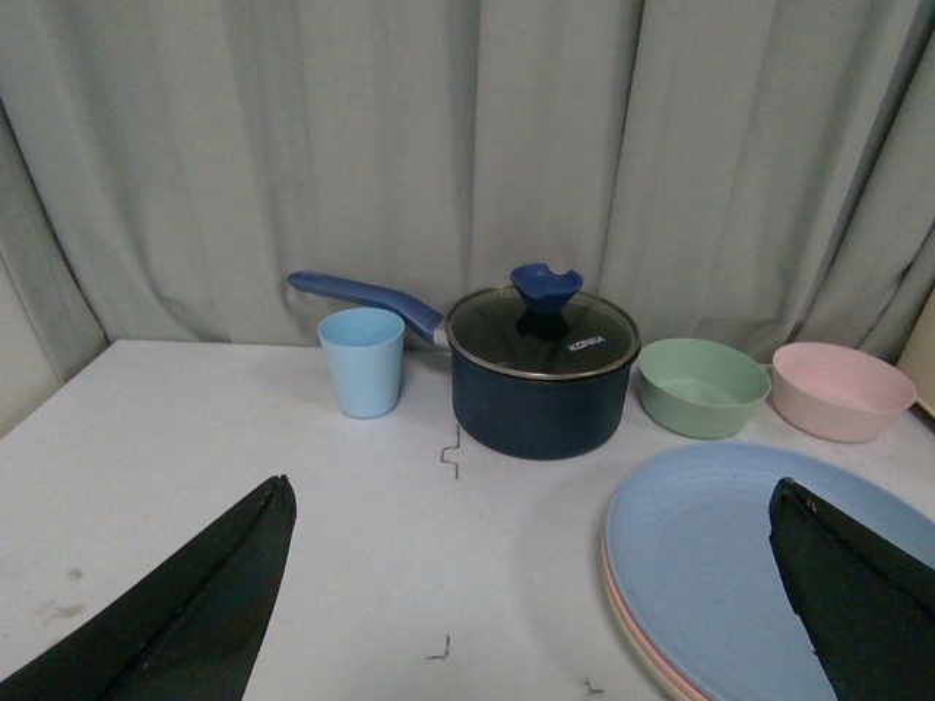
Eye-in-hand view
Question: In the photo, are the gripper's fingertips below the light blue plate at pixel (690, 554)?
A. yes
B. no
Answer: B

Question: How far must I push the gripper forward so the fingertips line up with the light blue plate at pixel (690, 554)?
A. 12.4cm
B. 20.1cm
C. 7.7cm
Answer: B

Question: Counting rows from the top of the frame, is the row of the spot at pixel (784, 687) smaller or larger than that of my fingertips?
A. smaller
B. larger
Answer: B

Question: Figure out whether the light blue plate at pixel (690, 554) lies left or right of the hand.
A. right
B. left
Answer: A

